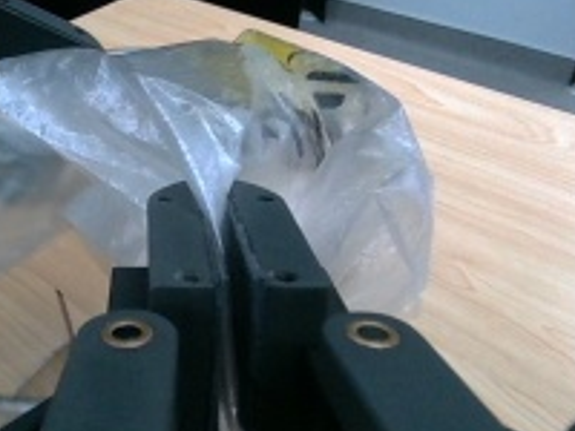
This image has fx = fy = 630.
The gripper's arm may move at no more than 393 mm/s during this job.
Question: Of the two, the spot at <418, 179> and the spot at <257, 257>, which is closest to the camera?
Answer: The spot at <257, 257>

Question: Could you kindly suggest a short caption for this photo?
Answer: Gripper holding a clear plastic bag

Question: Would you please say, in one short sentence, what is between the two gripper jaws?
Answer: Part of a clear plastic bag is between the two jaws.

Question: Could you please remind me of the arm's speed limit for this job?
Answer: 393 mm/s

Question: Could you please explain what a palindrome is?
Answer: A palindrome is a word or phrase that reads the same forwards and backwards, such as "level".

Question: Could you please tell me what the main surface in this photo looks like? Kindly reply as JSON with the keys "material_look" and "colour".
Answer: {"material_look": "wood grain", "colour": "light brown"}

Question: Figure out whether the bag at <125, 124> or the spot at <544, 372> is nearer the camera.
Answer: The bag at <125, 124>

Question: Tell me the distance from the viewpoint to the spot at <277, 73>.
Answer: 6.1 inches

